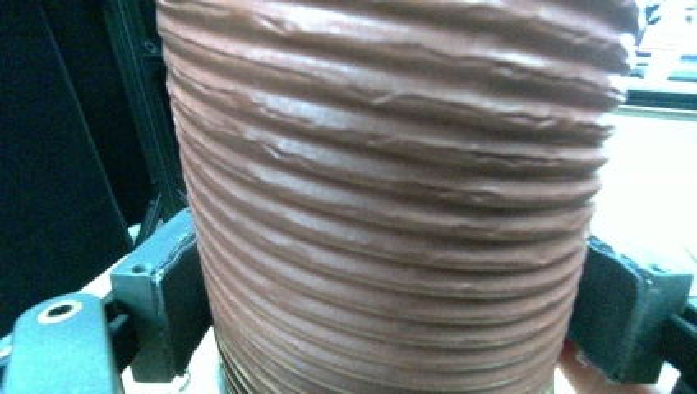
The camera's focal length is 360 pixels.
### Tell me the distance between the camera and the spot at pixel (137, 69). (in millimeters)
The spot at pixel (137, 69) is at a depth of 1084 millimetres.

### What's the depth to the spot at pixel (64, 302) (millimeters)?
The estimated depth of the spot at pixel (64, 302) from the camera is 62 millimetres.

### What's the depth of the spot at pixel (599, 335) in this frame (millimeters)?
In camera coordinates, the spot at pixel (599, 335) has a depth of 73 millimetres.

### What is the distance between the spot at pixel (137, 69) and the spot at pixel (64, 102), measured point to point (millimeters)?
The distance from the spot at pixel (137, 69) to the spot at pixel (64, 102) is 221 millimetres.

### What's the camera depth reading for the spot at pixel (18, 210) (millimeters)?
In camera coordinates, the spot at pixel (18, 210) has a depth of 889 millimetres.

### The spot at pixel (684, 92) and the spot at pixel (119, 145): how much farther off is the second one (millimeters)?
Relative to the spot at pixel (684, 92), the spot at pixel (119, 145) is further back by 333 millimetres.

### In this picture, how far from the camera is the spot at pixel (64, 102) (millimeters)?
The depth at the spot at pixel (64, 102) is 956 millimetres.

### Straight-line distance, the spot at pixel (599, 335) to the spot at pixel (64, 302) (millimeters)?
In the real scene, the spot at pixel (599, 335) and the spot at pixel (64, 302) are separated by 102 millimetres, point to point.

